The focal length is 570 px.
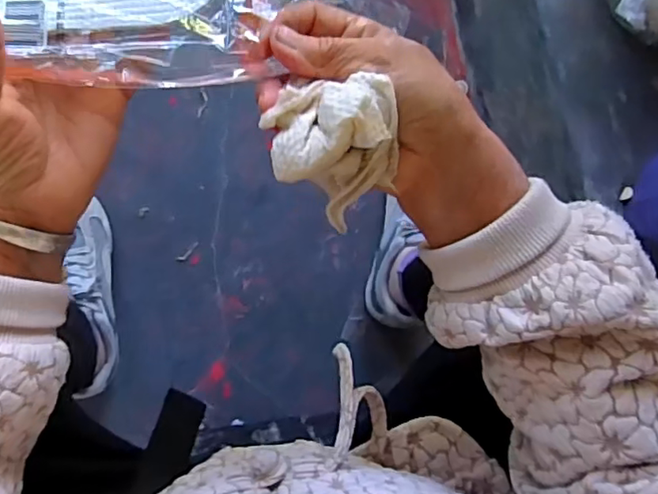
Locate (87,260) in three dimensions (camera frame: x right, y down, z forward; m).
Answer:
(-0.286, 0.015, 0.646)

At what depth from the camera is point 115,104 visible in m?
0.282

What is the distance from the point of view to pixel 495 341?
0.912ft

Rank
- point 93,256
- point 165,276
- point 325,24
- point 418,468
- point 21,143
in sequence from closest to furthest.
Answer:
1. point 21,143
2. point 325,24
3. point 418,468
4. point 93,256
5. point 165,276

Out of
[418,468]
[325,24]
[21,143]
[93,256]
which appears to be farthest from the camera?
[93,256]

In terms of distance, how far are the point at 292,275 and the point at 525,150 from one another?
324 mm

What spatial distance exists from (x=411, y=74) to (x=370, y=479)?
0.198 meters

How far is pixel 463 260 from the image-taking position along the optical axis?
0.947 ft

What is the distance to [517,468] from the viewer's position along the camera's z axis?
1.135ft

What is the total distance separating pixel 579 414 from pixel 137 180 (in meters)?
0.574

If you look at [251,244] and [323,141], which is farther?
[251,244]

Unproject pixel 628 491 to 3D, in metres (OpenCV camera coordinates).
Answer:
(0.125, 0.101, 0.273)

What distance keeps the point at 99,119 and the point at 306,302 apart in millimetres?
510

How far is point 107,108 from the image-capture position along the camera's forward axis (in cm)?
28.0

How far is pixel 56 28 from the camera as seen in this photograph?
244 millimetres

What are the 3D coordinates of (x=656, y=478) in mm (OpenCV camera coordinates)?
(135, 95, 270)

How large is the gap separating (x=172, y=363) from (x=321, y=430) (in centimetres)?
19.9

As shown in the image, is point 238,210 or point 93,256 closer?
point 93,256

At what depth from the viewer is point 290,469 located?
31.3cm

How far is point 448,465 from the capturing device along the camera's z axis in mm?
371

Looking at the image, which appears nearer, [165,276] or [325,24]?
[325,24]

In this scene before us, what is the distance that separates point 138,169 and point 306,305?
28.1 centimetres

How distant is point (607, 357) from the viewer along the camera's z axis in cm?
27.1
